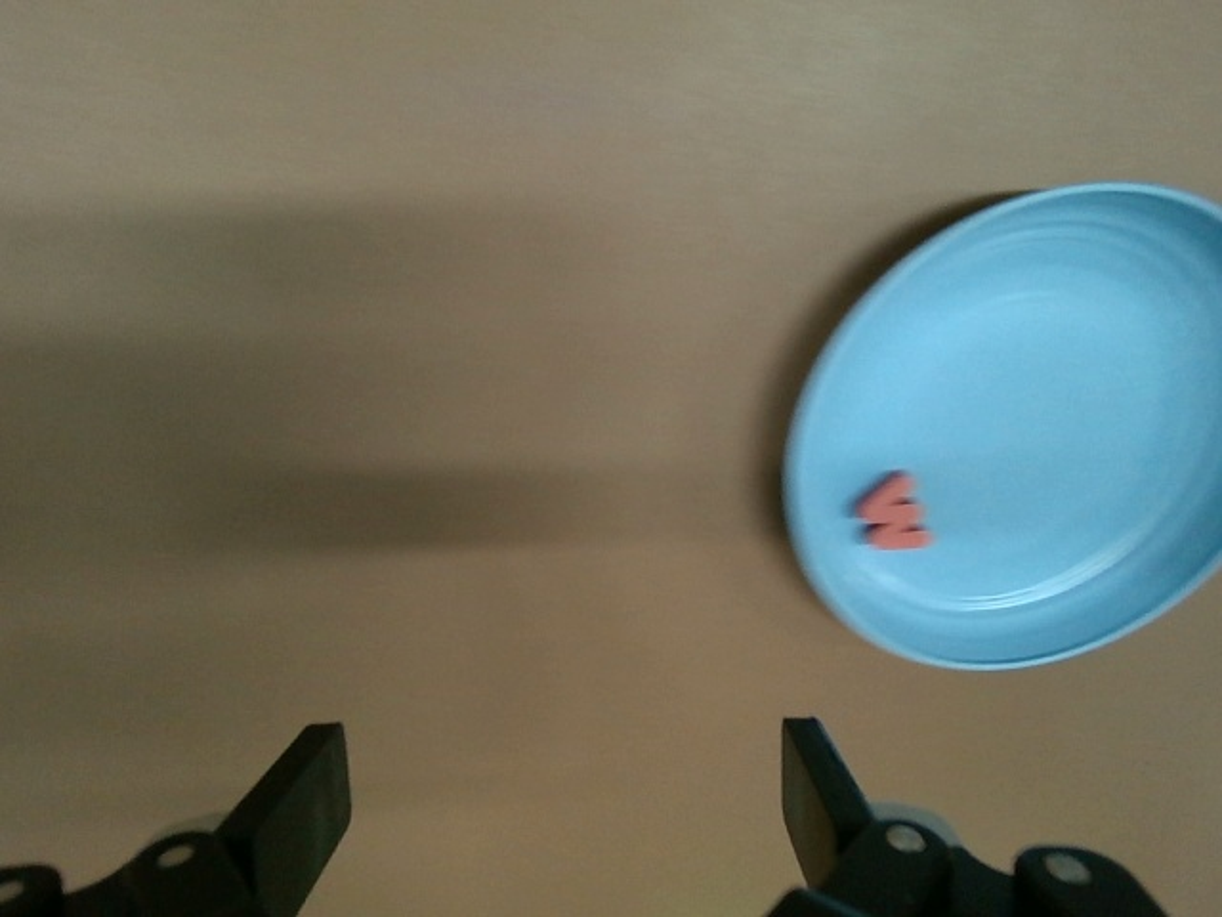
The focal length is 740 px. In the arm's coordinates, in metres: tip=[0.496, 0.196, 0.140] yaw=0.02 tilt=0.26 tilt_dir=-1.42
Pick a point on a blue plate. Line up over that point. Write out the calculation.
Blue plate: at (1020, 432)
Where the gripper would land: (571, 479)
Gap right in the picture ≈ 0.181 m
Gap up in the picture ≈ 0.016 m
Picture right, in the arm's axes = (cos(yaw), sin(yaw)) = (cos(0.02), sin(0.02)) = (1.000, 0.020)
Picture up, in the arm's axes = (-sin(yaw), cos(yaw)) = (-0.020, 1.000)
Move = gap right × picture right + gap up × picture up = 0.181 × (1.000, 0.020) + 0.016 × (-0.020, 1.000) = (0.181, 0.020) m
New position = tip + move = (0.496, 0.196) + (0.181, 0.020) = (0.677, 0.216) m
Length of the move = √(0.181² + 0.020²) = 0.182 m
Lined up before moving (within 0.02 m)? 0.182 ≥ 0.02, so no
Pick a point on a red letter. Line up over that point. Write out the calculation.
Red letter: at (890, 509)
Where the gripper would land: (571, 479)
Gap right in the picture ≈ 0.130 m
Gap up in the picture ≈ -0.015 m
Picture right, in the arm's axes = (cos(yaw), sin(yaw)) = (cos(0.02), sin(0.02)) = (1.000, 0.020)
Picture up, in the arm's axes = (-sin(yaw), cos(yaw)) = (-0.020, 1.000)
Move = gap right × picture right + gap up × picture up = 0.130 × (1.000, 0.020) + (-0.015) × (-0.020, 1.000) = (0.130, -0.012) m
New position = tip + move = (0.496, 0.196) + (0.130, -0.012) = (0.626, 0.184) m
Length of the move = √(0.130² + (-0.012)²) = 0.131 m
Lined up before moving (within 0.02 m)? 0.131 ≥ 0.02, so no
